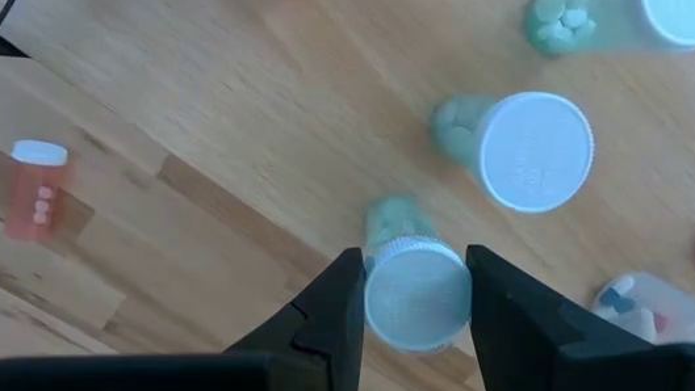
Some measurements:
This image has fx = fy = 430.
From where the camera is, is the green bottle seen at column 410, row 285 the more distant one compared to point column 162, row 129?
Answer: Nope
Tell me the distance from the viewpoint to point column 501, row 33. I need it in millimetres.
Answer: Roughly 141mm
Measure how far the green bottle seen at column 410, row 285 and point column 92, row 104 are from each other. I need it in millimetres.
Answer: Roughly 275mm
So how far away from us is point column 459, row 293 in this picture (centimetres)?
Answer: Roughly 9.2cm
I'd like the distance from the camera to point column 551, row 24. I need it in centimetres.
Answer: Roughly 12.9cm
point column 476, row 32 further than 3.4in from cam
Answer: Yep
